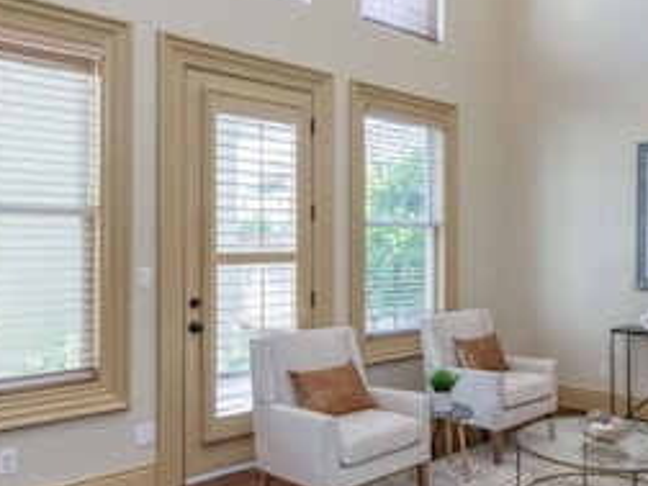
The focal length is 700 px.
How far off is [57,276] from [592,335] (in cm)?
368

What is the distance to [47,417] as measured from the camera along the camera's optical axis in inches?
138

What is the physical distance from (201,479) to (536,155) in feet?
11.4

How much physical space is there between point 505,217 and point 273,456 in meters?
3.19

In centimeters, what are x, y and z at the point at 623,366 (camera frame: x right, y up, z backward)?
(226, -92, -494)

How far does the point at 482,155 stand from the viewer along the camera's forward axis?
18.3 feet

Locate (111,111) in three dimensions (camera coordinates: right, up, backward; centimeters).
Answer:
(-100, 65, -367)

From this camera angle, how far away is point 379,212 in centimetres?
489

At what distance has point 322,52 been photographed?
14.8ft

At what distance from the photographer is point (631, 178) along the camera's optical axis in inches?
191

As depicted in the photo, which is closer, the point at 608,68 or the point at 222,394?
the point at 222,394

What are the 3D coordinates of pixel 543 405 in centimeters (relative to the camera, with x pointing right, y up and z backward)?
(142, -103, -427)

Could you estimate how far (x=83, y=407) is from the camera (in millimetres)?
3596

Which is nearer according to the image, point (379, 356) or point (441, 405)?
point (441, 405)

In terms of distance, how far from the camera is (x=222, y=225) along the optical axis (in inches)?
161

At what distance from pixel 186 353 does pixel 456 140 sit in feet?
8.73

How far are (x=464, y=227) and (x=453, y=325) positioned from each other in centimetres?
112

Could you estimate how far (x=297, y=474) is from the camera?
3279 millimetres

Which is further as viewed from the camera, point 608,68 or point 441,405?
point 608,68

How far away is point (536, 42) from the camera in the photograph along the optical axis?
5.53 m

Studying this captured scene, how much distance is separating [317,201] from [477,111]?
5.98 ft
